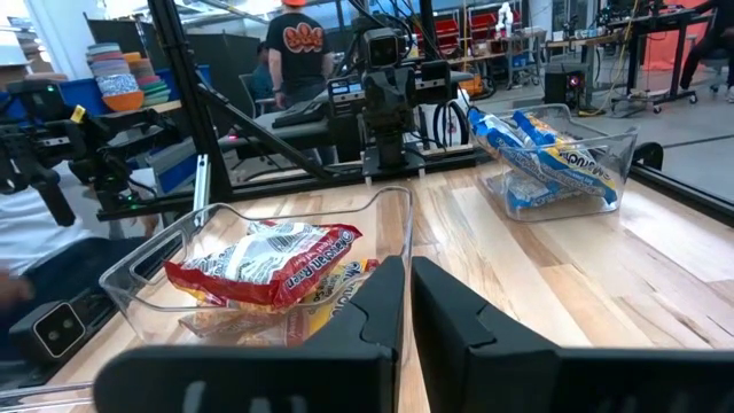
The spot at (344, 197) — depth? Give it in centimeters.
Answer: approx. 68.0 cm
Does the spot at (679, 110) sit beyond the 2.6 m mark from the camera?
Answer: yep
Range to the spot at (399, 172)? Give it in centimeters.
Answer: approx. 71.0 cm
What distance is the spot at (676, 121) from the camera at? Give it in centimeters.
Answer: approx. 356.3 cm
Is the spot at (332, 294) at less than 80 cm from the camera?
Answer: yep
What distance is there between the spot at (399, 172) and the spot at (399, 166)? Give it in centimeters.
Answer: approx. 1.7 cm
